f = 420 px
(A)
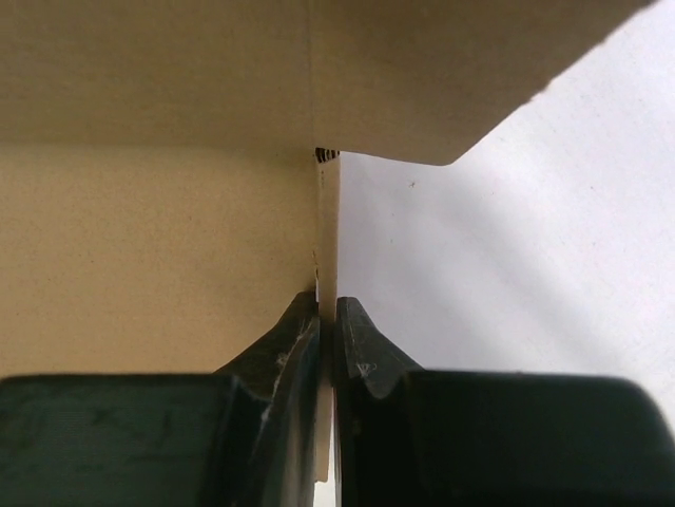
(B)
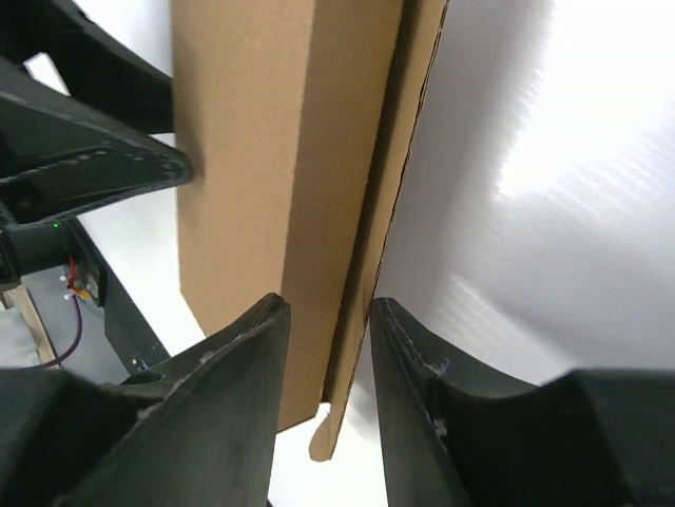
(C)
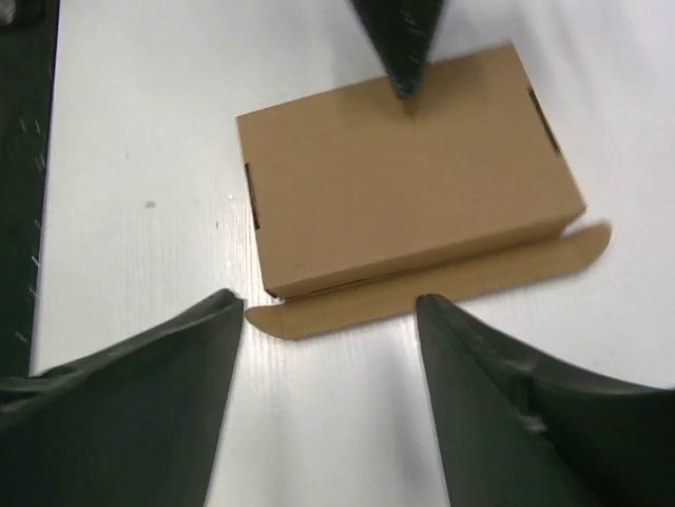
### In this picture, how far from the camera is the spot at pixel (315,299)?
~277 mm.

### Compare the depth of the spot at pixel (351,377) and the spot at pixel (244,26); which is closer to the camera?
The spot at pixel (351,377).

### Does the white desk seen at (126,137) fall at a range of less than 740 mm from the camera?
Yes.

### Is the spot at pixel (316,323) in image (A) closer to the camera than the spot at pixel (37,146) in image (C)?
Yes.

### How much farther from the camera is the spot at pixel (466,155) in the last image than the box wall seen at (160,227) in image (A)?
114 mm.

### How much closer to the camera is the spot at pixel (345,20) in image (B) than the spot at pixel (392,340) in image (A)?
67 mm.

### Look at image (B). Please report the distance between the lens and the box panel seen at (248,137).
~154 mm.

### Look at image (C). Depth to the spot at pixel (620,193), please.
~283 mm.

